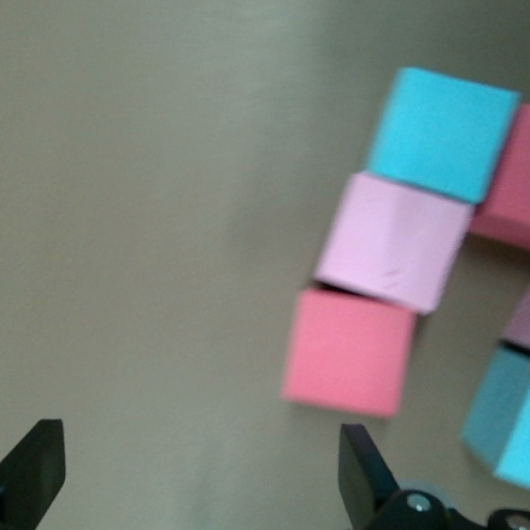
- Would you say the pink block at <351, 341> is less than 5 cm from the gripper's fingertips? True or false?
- false
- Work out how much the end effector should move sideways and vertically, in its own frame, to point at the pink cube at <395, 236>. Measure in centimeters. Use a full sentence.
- The in-plane displacement from the gripper axis to the pink cube at <395, 236> amounts to 9.8 cm right and 7.3 cm up.
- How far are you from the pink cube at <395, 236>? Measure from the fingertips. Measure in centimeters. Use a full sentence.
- The straight-line distance between the gripper tips and the pink cube at <395, 236> is 15.5 cm.
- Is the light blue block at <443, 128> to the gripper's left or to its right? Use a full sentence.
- Relative to the end effector, the light blue block at <443, 128> falls on the right.
